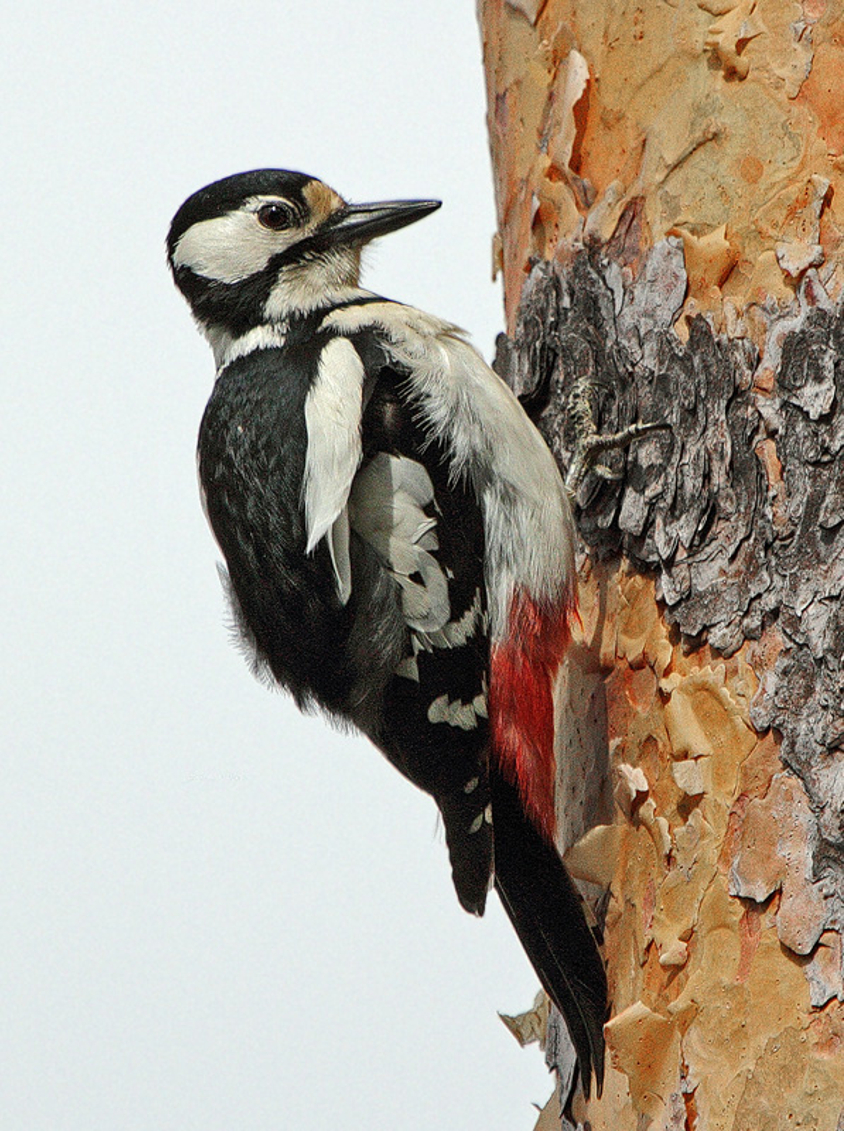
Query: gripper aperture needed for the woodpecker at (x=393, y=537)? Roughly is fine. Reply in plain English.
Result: Probably around 75 millimetres.
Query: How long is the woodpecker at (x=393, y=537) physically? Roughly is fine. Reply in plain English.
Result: I make the woodpecker at (x=393, y=537) about 210 millimetres.
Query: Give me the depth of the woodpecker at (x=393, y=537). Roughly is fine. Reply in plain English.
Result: It's roughly 395 millimetres from the lens.
